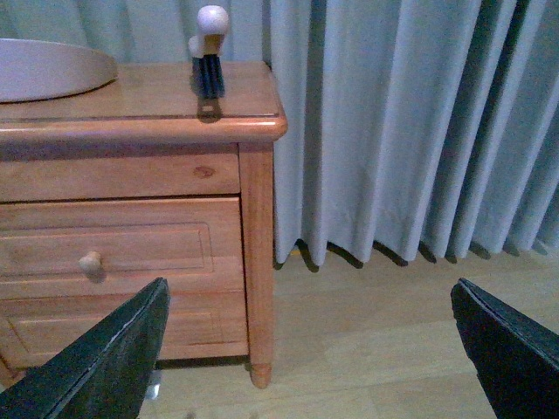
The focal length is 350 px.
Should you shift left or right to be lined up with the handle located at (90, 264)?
left
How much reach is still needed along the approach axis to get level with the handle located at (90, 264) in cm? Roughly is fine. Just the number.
25
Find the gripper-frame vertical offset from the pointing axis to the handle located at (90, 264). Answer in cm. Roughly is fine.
down: 19
